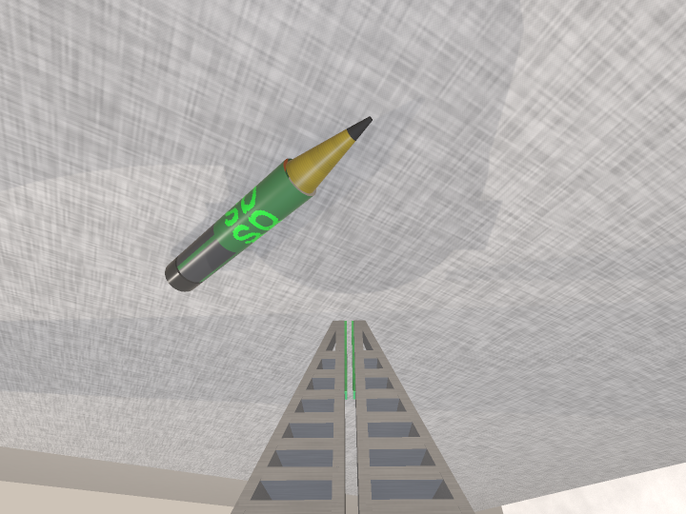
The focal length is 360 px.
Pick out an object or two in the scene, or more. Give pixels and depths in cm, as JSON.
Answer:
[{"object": "marker", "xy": [260, 210], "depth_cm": 10.9}]

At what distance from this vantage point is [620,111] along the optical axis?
0.327 ft

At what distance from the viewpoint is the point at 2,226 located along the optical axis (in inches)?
5.20

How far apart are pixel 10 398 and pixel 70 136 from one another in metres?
0.238

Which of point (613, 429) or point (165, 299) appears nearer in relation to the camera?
point (165, 299)

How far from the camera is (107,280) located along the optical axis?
153mm

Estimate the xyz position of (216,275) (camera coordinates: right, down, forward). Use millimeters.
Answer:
(-53, 8, 150)

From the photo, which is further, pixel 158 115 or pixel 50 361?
pixel 50 361

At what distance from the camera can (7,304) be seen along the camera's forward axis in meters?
0.166

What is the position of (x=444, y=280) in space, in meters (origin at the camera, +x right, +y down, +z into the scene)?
(0.043, 0.010, 0.151)

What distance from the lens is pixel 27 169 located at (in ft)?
0.377

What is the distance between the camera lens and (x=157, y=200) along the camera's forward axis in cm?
12.3

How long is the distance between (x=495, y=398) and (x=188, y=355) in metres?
0.194

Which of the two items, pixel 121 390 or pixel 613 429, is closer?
pixel 121 390

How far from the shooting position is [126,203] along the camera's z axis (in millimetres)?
124

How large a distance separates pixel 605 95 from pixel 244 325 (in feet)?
0.538

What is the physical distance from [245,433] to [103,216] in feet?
0.728

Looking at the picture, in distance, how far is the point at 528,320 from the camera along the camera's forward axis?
0.171 meters
